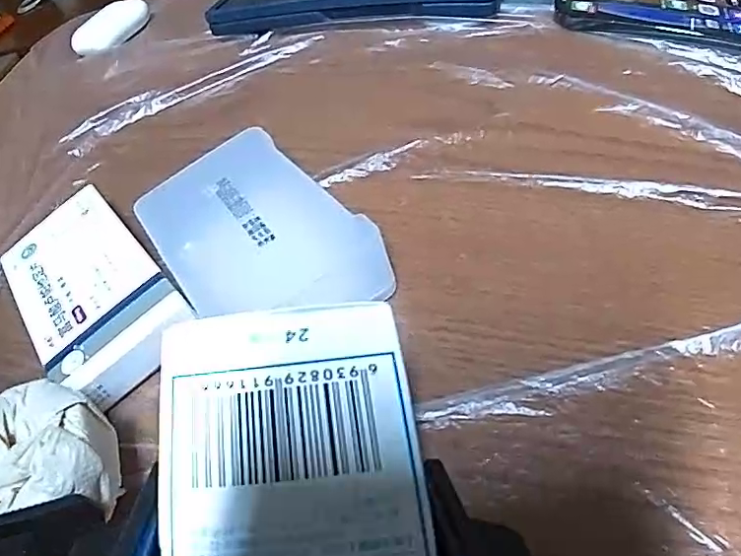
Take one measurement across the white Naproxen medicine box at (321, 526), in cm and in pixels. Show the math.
Real span: about 4.4 cm
Opposite edges: (159, 543), (431, 515)
Apparent span = sqrt((431 - 159)^2 + (543 - 515)^2) = 273 px
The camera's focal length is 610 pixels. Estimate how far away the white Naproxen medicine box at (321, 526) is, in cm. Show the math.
Depth = focal length * real span / apparent span = 610 * 4.4 / 273 = 9.8 cm
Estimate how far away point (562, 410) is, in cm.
14.1
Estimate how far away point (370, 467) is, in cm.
9.6
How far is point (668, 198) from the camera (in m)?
0.16
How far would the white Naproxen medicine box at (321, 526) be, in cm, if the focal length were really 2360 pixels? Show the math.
Depth = focal length * real span / apparent span = 2360 * 4.4 / 273 = 38.0 cm
